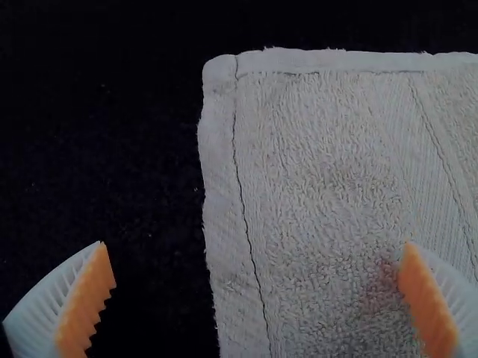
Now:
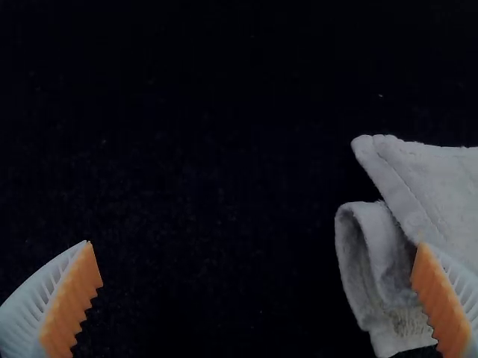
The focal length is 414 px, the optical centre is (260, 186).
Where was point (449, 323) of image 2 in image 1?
on the gripper
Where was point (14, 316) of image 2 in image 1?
on the gripper
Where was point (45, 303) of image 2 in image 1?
on the gripper
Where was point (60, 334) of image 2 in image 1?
on the gripper
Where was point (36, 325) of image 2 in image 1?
on the gripper
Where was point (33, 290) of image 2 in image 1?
on the gripper
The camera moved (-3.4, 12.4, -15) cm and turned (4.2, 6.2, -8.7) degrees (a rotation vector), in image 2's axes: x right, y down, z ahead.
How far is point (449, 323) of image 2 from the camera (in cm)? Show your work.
Match in image 1: it moves with the camera, so can't triangulate
Estimated depth ≈ 9.5 cm
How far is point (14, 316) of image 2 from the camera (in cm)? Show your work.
Match in image 1: it moves with the camera, so can't triangulate
Estimated depth ≈ 7.3 cm
